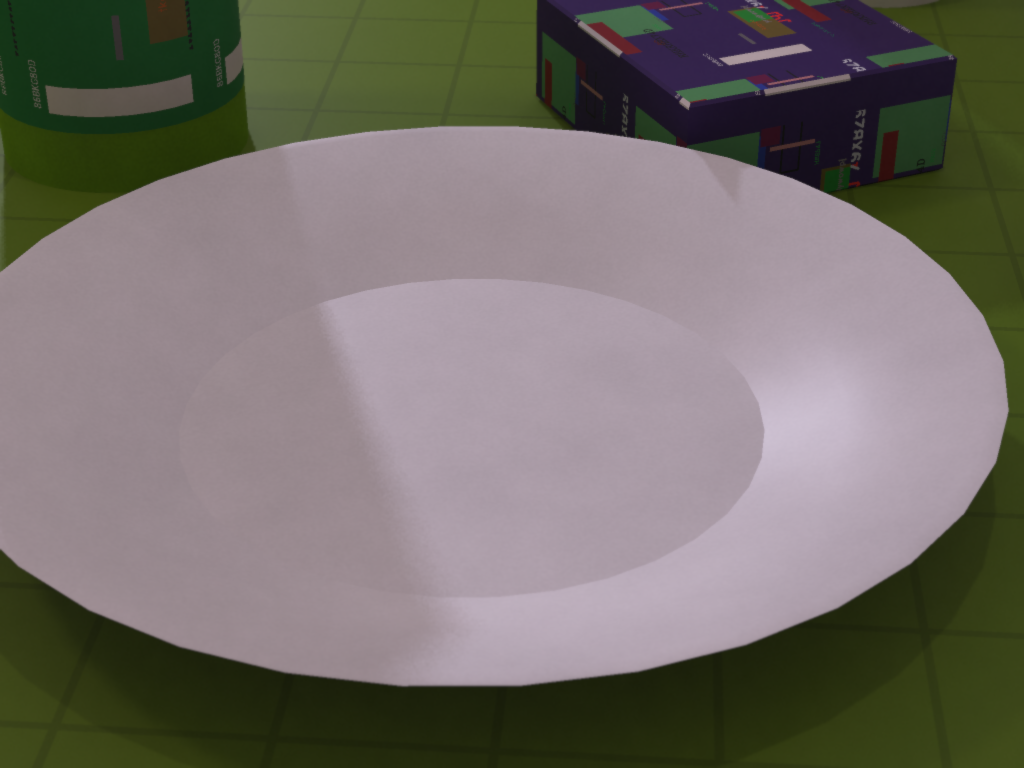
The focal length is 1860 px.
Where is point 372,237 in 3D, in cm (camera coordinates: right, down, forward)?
(-3.0, -3.1, 39.8)

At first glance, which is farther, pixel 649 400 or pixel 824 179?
pixel 824 179

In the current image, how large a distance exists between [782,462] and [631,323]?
5.8cm

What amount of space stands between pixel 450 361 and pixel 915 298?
0.090m

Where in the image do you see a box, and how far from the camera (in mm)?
[753,83], 418 mm

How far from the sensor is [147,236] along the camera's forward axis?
0.382 m

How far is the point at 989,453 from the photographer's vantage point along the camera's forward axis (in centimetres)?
30.7

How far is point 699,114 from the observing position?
41.0 centimetres

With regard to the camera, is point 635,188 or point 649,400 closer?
point 649,400

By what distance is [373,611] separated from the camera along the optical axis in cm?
29.1

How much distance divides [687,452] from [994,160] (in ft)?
0.521

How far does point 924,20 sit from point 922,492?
268mm

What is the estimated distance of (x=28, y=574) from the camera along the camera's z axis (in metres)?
0.313

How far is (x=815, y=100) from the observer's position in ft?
1.384

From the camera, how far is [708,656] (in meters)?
0.295

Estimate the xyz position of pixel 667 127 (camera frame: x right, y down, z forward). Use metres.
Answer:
(0.035, -0.058, 0.420)

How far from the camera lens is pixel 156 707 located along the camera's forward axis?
0.285 metres

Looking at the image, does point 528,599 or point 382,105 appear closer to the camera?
point 528,599
